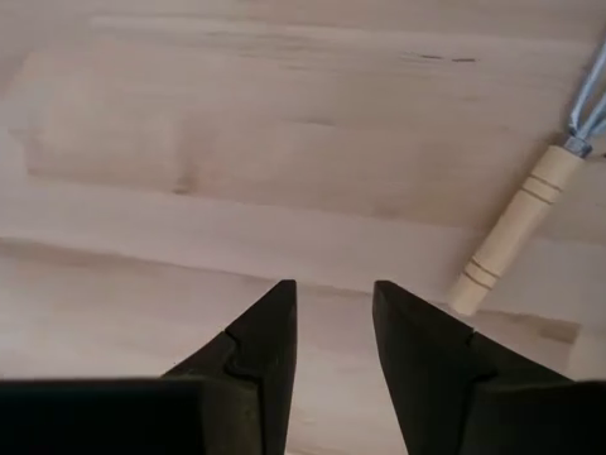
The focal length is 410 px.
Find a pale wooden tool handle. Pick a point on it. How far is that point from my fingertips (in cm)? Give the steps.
Where the fingertips would meet: pixel (337, 303), depth ~ 11.0 cm
Pale wooden tool handle: pixel (537, 196), depth ~ 19.1 cm
Forward = object depth - fingertip depth = 19.1 - 11.0 = 8.1 cm
Right of the fingertips ~ 10.1 cm
Down from the fingertips ~ -3.5 cm
Total distance = sqrt(forward**2 + right**2 + down**2) = sqrt(8.1**2 + 10.1**2 + (-3.5)**2) = 13.4 cm
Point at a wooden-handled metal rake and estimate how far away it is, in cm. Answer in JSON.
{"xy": [558, 164], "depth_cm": 18.7}
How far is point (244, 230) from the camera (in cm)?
24.4
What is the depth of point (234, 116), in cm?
22.3
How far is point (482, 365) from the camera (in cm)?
6.2
